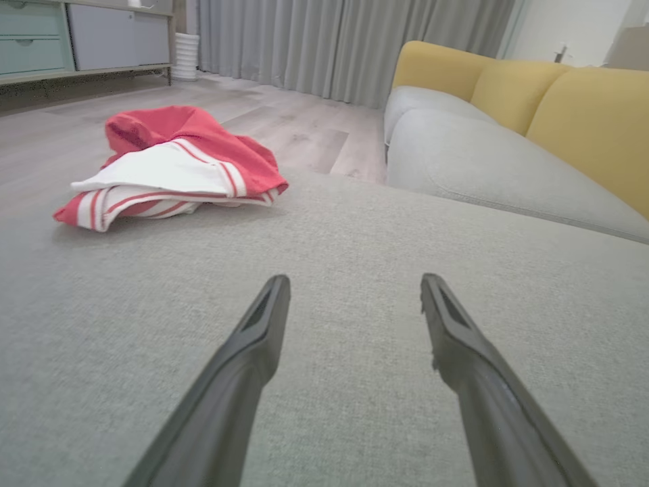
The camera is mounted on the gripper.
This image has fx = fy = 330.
| farthest of the low cabinet at x=22, y=40 and the spot at pixel x=619, y=441 | low cabinet at x=22, y=40 |
| depth margin the spot at pixel x=132, y=89 over the spot at pixel x=115, y=189 (mm) | 2172 |
| depth to the spot at pixel x=207, y=19 (mm) | 3490 |
| depth reading for the spot at pixel x=33, y=76 (mm) | 1660 |
| the spot at pixel x=292, y=212 depth estimate (mm) | 349 |
| the low cabinet at x=22, y=40 to the spot at pixel x=207, y=19 straight line (mm) | 2360 |
| camera depth of the spot at pixel x=320, y=190 (mm) | 414 |
